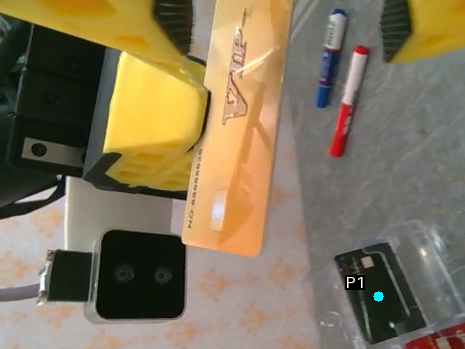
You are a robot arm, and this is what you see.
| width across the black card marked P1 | 0.056 meters. |
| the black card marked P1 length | 0.087 meters. |
